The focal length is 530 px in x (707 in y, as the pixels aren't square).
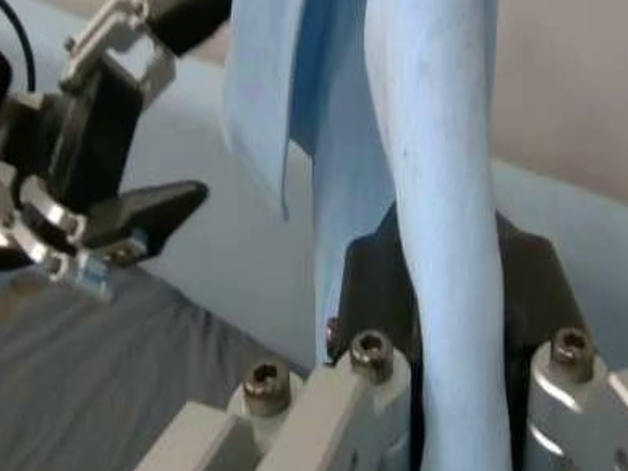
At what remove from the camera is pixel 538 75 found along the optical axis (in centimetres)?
65.1

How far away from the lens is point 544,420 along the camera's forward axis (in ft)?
0.285

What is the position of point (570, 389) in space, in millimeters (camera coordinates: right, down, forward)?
(43, 20, 84)

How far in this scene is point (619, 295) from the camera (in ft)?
1.963

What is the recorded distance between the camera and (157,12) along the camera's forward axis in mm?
325

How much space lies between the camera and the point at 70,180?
1.078ft

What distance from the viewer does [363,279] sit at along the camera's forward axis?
0.367 feet

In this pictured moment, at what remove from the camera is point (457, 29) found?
0.100 m

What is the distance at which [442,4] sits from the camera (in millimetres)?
99

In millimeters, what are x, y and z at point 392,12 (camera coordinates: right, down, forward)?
(16, -33, 104)

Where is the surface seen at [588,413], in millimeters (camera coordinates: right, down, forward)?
(44, 21, 79)

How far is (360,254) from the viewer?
11.9 cm
